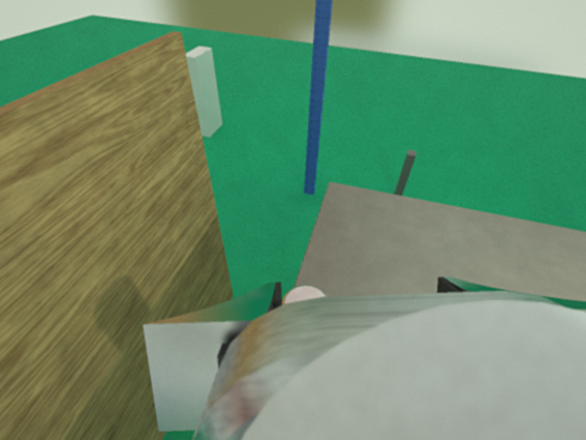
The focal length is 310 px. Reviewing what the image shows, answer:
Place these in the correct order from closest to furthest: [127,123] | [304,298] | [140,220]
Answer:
[304,298] → [127,123] → [140,220]

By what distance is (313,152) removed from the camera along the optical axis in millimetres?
1679

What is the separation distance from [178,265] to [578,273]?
92.2cm

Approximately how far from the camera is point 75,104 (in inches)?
18.70

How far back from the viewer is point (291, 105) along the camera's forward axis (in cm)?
277.9

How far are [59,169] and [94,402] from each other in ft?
1.597

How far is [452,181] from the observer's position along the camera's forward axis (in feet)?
6.616

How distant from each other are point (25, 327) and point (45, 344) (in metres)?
0.057

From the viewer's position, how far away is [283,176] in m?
2.007

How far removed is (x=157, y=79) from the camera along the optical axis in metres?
0.631

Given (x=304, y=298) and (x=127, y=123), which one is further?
(x=127, y=123)

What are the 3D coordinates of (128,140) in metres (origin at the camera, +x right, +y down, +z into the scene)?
(-0.304, -0.147, 0.591)

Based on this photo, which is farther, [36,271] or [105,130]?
[105,130]

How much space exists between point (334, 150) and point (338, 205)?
1.595m

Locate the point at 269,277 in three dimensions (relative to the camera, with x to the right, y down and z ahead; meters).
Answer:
(-0.107, 0.268, 1.437)

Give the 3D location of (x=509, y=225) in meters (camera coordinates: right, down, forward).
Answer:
(0.500, 0.012, 0.703)

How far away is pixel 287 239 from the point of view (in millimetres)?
1612

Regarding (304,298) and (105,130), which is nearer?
(304,298)

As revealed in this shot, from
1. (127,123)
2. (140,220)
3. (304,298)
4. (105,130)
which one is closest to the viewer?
(304,298)

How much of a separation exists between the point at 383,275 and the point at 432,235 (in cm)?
17.1

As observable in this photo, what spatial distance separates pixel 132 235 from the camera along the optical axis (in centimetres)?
65.6

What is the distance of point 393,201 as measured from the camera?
0.754 metres

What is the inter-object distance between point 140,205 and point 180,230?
0.184m
